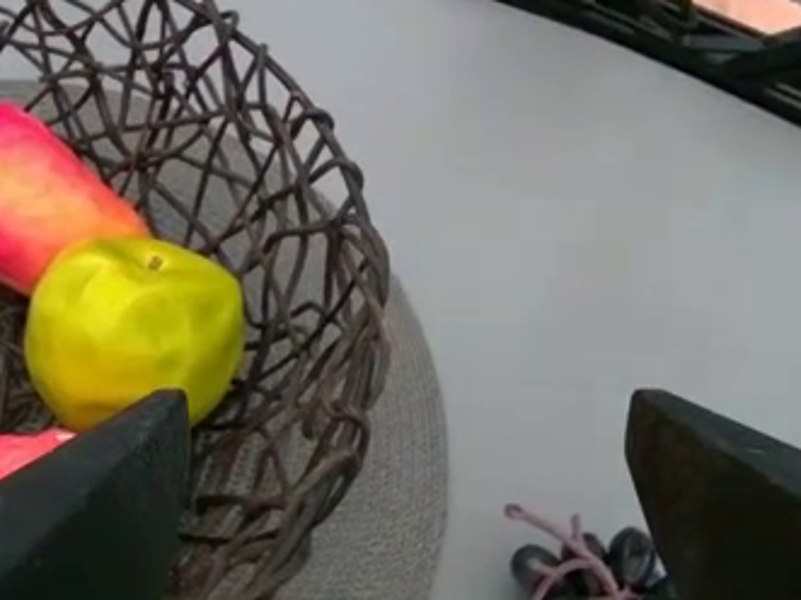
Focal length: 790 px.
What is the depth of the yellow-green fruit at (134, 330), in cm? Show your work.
True size ≈ 7.4 cm
Opposite edges: (24, 338), (243, 324)
Size in the image = √((243 - 24)² + (338 - 324)²) = 219 px
Distance from the camera = focal length × true size / size in the image = 790 × 7.4 / 219 = 26.7 cm
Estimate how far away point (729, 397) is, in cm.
37.8
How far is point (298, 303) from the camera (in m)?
0.32
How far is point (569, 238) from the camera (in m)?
0.42
